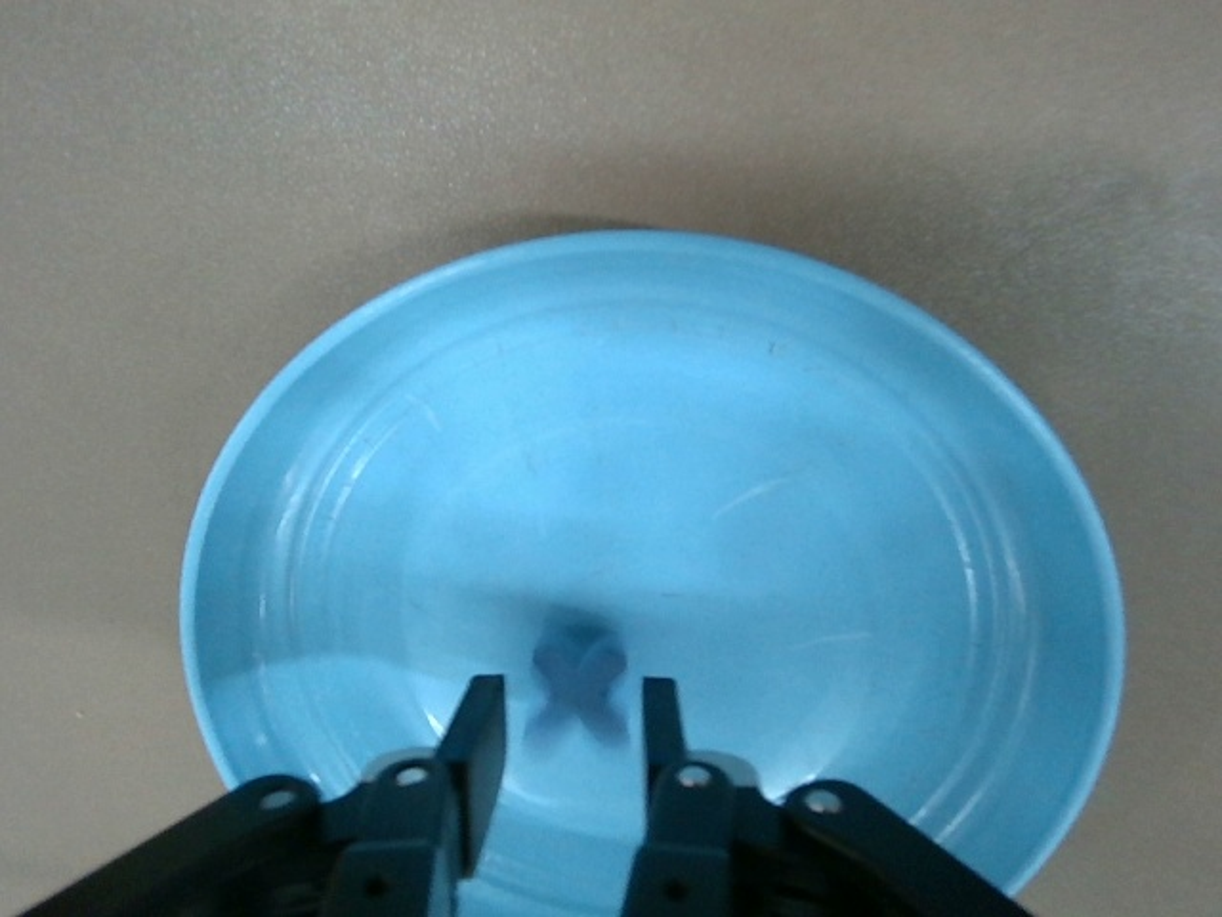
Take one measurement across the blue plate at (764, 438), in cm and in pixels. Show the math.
Real size ≈ 18.6 cm
Edge pixels: (182, 596), (1109, 548)
Apparent size = √((1109 − 182)² + (596 − 548)²) = 928 px
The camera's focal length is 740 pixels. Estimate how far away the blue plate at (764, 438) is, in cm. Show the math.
Depth = focal length × real size / apparent size = 740 × 18.6 / 928 = 14.8 cm
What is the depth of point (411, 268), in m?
0.156
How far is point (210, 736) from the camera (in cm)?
16.6
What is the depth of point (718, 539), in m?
0.167
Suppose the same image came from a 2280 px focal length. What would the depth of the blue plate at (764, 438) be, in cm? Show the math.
Depth = focal length × real size / apparent size = 2280 × 18.6 / 928 = 45.7 cm
